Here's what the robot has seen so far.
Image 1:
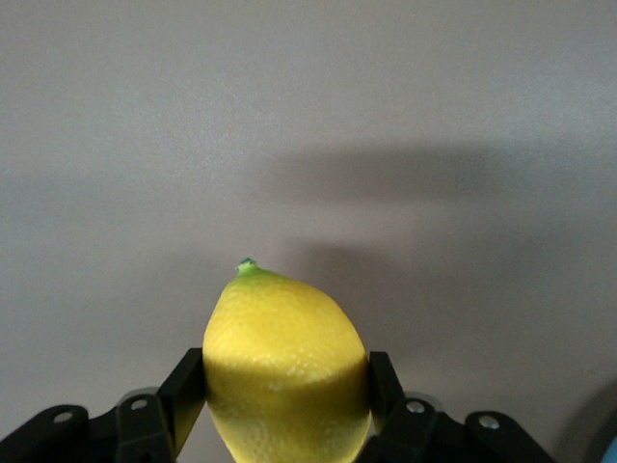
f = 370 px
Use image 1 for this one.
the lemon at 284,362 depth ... 13 centimeters
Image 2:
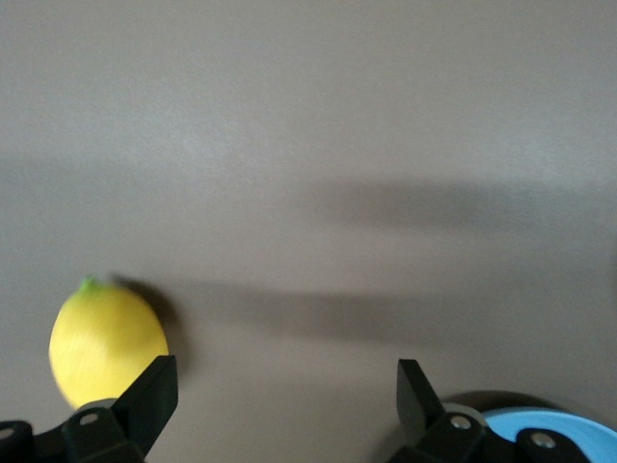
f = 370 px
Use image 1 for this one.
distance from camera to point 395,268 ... 23 centimeters
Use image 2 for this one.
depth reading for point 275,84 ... 24 centimeters
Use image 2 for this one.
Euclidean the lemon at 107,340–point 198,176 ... 12 centimeters
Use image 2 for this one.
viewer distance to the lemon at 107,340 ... 18 centimeters
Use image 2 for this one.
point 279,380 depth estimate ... 28 centimeters
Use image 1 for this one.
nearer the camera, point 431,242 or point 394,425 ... Point 394,425
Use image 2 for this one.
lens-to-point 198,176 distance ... 25 centimeters
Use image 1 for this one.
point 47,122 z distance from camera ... 22 centimeters
